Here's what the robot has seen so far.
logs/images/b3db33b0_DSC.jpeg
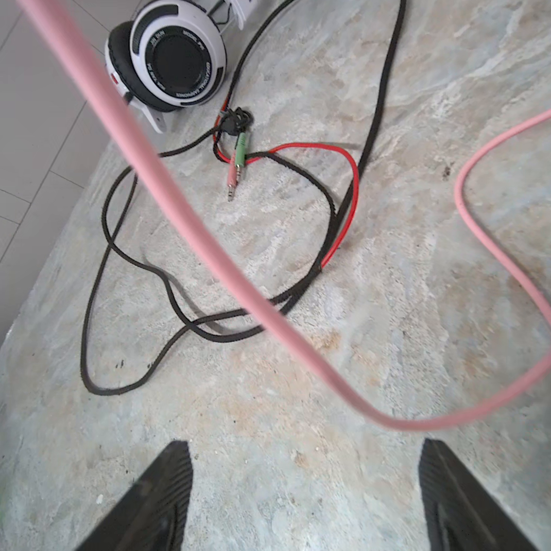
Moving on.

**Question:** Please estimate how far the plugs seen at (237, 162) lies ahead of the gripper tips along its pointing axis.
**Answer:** 266 mm

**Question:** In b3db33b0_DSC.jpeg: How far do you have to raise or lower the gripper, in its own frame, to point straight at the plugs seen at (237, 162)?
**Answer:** up: 12 mm

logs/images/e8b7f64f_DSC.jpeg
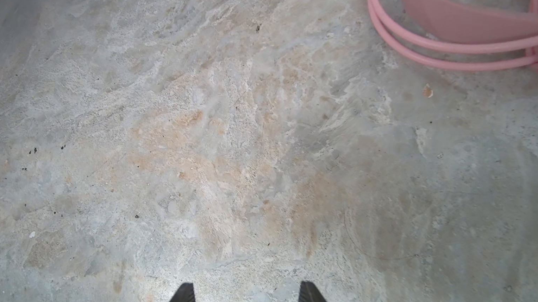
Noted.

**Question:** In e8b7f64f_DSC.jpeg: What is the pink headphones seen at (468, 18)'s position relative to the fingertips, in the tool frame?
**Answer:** right: 168 mm, up: 97 mm, forward: 139 mm

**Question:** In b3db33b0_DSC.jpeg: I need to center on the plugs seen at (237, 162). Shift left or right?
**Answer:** left

